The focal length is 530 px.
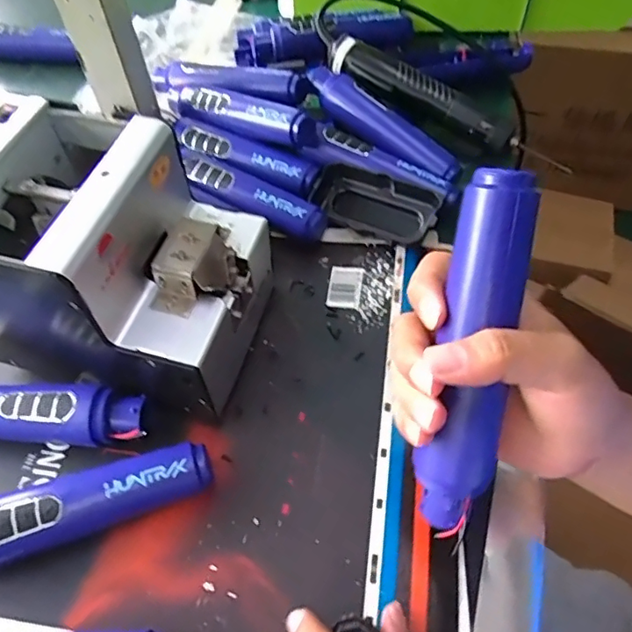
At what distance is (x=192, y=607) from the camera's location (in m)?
0.306

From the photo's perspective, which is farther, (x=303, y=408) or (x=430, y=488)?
(x=303, y=408)

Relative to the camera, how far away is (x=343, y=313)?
417 mm

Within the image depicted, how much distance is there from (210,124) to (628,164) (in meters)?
1.198

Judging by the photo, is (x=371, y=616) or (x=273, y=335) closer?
(x=371, y=616)

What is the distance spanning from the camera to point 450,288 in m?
0.248

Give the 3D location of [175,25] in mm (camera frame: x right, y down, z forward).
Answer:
(-172, -356, 656)

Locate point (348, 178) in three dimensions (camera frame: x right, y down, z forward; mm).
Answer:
(29, -123, 479)

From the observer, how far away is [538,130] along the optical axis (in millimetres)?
1281

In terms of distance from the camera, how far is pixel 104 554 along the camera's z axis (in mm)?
326

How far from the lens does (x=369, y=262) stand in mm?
440

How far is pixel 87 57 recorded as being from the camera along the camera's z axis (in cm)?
45.1

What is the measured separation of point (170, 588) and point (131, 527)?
0.046m

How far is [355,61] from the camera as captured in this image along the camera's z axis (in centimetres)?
52.5

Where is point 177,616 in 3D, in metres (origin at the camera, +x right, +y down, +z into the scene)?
(-0.078, 0.171, 0.303)

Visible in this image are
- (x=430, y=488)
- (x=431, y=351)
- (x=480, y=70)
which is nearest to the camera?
(x=431, y=351)

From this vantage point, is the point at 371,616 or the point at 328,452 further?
the point at 328,452

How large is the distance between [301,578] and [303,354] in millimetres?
153

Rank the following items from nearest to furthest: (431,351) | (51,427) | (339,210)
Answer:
(431,351) → (51,427) → (339,210)

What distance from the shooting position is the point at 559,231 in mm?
1269

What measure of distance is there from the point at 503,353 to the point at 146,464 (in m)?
0.217

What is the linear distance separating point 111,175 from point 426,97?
1.100 ft

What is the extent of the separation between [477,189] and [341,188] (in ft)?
0.848
